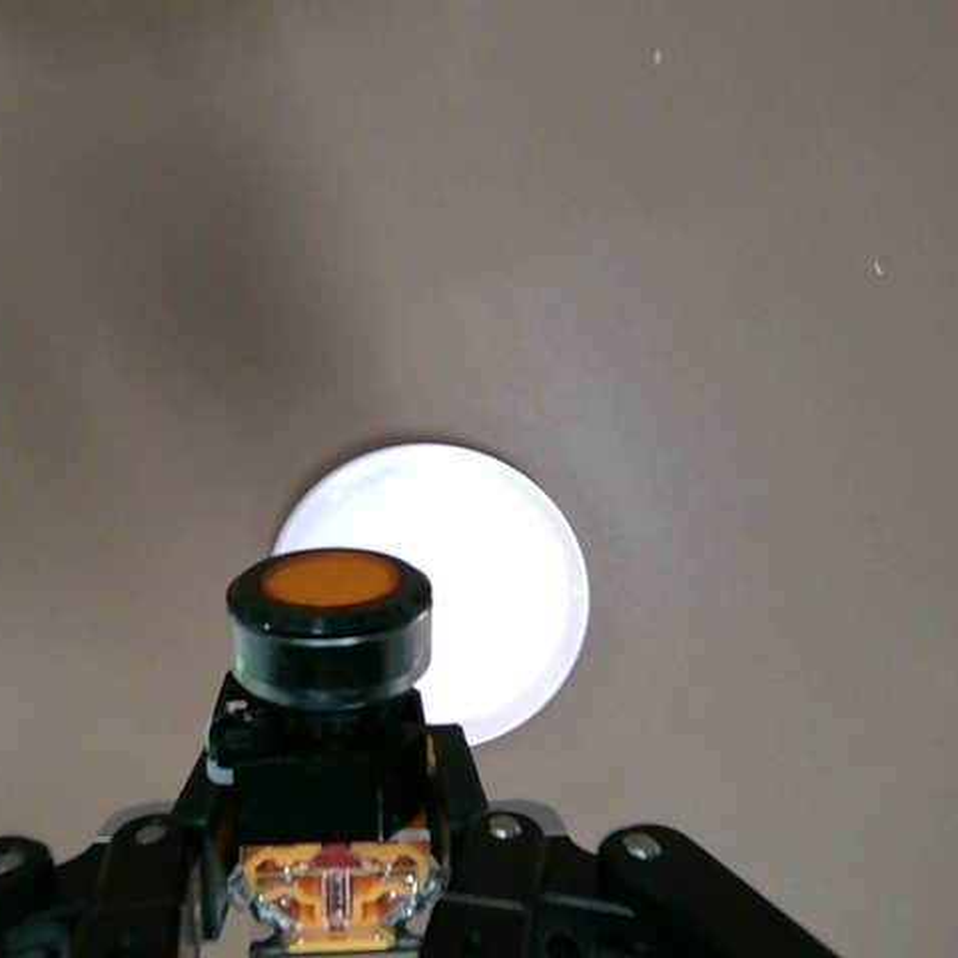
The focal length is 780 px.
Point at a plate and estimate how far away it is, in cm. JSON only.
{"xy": [515, 589], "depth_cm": 45.9}
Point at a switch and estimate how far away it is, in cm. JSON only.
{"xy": [330, 609], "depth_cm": 12.9}
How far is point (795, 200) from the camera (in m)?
0.42
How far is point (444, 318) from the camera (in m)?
0.44
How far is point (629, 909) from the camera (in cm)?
10.0
